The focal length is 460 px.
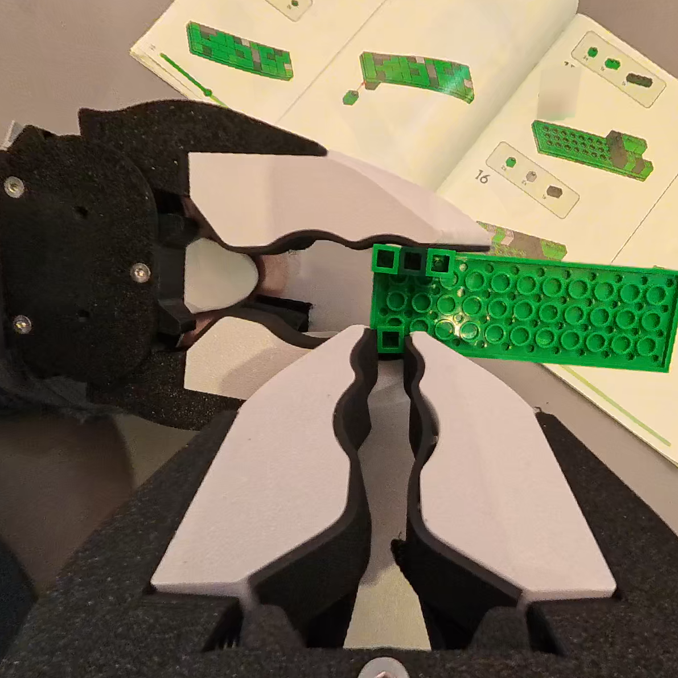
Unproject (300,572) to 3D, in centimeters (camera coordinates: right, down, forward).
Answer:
(-0.5, 3.4, 6.5)

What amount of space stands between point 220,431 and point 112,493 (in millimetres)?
203

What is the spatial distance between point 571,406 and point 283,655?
0.739 feet

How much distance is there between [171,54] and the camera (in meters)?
0.293

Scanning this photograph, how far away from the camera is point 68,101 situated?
29.7cm

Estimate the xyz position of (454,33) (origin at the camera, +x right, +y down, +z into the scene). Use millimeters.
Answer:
(66, -163, 257)

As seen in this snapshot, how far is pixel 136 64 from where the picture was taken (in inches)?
11.64

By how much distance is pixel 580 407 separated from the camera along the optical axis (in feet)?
0.760

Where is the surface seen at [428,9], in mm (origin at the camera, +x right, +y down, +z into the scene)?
(53, -181, 267)

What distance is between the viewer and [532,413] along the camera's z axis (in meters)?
0.090

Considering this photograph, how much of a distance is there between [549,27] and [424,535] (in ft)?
0.967

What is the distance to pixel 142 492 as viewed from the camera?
0.079m

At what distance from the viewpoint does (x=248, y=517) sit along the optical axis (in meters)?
0.073

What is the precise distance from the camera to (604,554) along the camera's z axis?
0.061 meters

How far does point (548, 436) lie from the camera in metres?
0.084
